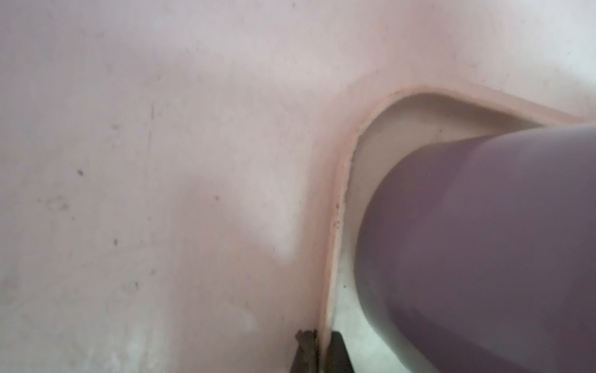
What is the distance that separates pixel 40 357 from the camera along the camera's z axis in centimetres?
7.9

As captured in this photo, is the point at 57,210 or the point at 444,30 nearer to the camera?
the point at 57,210

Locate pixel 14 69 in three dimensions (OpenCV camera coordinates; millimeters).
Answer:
(-71, -27, 75)

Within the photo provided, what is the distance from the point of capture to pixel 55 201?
0.078 m

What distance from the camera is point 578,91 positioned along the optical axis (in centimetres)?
12.5

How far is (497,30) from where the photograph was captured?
0.365 feet

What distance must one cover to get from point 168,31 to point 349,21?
0.193 ft

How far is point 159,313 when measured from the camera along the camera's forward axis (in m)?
0.086

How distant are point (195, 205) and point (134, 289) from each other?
29 mm

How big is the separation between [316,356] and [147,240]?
6.1 cm

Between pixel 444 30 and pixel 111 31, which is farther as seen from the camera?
pixel 444 30

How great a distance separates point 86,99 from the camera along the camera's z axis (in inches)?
3.11

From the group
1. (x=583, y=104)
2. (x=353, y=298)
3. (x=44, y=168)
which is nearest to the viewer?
(x=44, y=168)

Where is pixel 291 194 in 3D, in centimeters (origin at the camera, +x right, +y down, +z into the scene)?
(-0.2, 0.3, 9.4)

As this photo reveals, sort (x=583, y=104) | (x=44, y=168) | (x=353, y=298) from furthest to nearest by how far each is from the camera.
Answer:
(x=583, y=104) → (x=353, y=298) → (x=44, y=168)

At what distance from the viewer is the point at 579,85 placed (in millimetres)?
125

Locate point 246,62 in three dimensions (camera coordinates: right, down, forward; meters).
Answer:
(-0.016, -0.037, 0.088)

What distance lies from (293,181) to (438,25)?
0.271 feet

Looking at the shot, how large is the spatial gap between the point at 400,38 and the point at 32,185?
0.123m

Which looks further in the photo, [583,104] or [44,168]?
[583,104]

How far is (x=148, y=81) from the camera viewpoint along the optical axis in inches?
3.23

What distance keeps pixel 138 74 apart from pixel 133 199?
3.3 centimetres

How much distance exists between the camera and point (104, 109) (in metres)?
0.080
